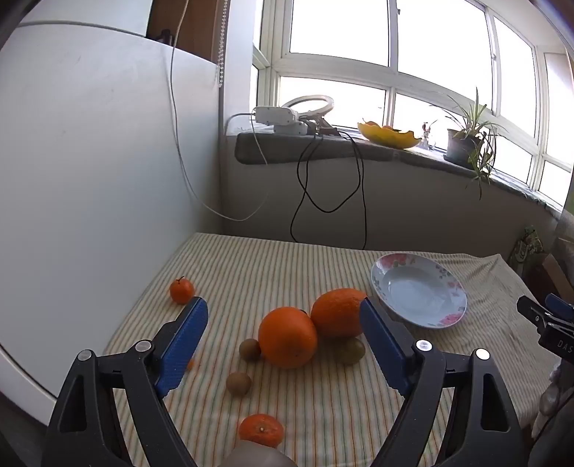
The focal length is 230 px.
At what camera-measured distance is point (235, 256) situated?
405mm

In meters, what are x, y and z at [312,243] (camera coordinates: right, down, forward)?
(0.074, 0.028, 0.663)

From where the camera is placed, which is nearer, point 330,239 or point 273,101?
point 330,239

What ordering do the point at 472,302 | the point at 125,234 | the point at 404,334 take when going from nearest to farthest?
the point at 404,334 → the point at 125,234 → the point at 472,302

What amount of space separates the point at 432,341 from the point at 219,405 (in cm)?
28.3

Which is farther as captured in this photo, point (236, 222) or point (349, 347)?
point (236, 222)

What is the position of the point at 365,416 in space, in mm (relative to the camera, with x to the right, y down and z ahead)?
(81, 185, 165)

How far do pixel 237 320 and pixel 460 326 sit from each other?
34.5 cm

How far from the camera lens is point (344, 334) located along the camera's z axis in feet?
0.75

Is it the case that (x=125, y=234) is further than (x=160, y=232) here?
No

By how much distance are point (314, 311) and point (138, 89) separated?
373 millimetres

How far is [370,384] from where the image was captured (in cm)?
19.9

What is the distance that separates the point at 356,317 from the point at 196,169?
42.7cm

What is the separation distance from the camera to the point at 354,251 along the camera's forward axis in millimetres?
444

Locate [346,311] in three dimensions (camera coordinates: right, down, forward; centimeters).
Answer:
(6.3, 8.2, 22.5)

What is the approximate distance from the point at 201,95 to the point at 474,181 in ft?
2.62

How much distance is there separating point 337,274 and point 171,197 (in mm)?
324

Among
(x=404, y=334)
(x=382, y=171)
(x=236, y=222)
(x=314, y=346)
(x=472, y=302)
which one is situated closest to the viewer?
(x=404, y=334)

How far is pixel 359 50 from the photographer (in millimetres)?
944

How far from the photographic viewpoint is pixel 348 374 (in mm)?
214

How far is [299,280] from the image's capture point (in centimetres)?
35.9

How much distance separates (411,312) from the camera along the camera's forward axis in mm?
294

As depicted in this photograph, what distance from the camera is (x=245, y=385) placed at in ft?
0.61
